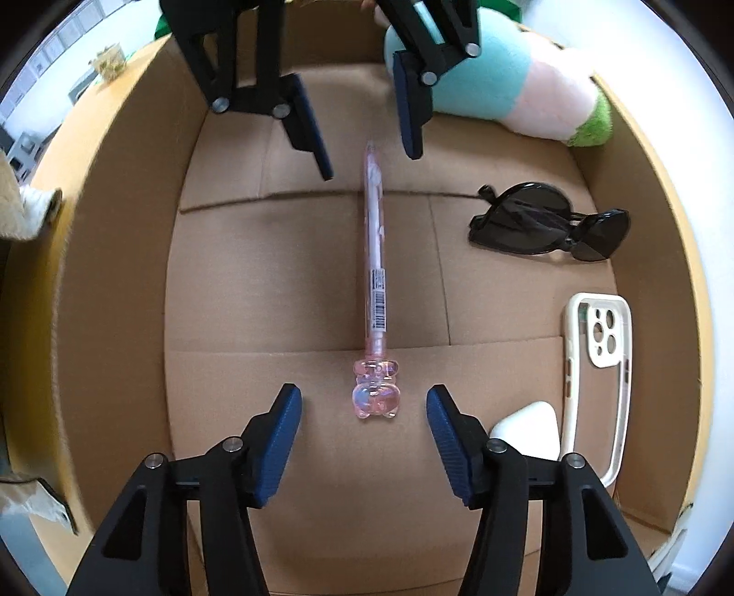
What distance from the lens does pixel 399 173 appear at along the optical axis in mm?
176

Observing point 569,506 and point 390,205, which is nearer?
point 569,506

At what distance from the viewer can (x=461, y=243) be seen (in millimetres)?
172

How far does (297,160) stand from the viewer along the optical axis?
0.174 m

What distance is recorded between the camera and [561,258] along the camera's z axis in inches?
6.89

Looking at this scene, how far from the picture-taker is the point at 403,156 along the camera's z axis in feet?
0.585

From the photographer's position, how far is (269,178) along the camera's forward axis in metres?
0.172

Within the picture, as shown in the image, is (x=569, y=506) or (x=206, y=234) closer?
(x=569, y=506)

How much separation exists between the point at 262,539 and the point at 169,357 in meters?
0.135

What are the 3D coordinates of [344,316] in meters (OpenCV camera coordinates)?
(-0.011, -0.001, 0.161)

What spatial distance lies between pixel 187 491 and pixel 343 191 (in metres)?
0.179

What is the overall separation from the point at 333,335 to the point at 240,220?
9.9 cm

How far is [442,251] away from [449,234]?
14mm

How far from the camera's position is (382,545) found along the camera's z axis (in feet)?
0.449

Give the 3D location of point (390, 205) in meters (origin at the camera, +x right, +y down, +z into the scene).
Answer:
(0.017, -0.072, 0.172)

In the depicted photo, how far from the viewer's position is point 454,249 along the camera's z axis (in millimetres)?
171
